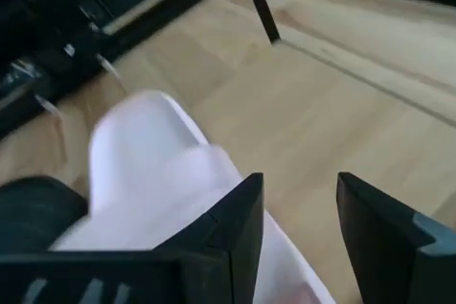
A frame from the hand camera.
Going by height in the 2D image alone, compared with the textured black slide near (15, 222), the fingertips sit higher.
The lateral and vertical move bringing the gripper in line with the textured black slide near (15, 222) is 7.1 in to the left and 2.8 in down.
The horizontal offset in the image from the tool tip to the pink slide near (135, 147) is 4.3 in to the left.
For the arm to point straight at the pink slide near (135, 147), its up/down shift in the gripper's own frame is 1.2 in down.
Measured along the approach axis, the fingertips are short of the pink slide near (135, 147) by 4.1 in.
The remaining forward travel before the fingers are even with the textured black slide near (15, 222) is 2.9 in.
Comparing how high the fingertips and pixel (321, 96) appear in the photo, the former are lower.
